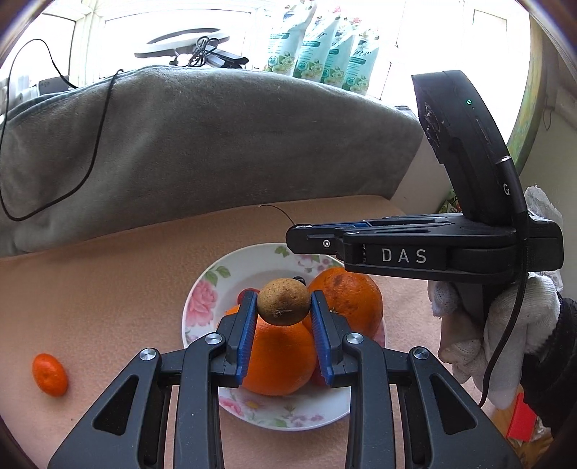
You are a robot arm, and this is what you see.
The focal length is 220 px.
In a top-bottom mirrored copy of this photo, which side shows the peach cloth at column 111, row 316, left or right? left
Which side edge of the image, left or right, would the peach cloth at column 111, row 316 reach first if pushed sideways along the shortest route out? left
